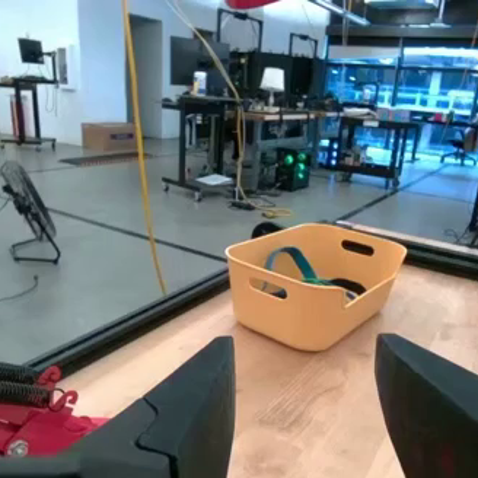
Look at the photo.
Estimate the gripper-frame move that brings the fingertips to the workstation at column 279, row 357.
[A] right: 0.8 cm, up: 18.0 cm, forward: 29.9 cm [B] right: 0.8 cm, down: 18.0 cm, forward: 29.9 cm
[B]
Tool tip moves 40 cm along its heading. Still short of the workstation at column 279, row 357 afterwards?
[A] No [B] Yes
[A]
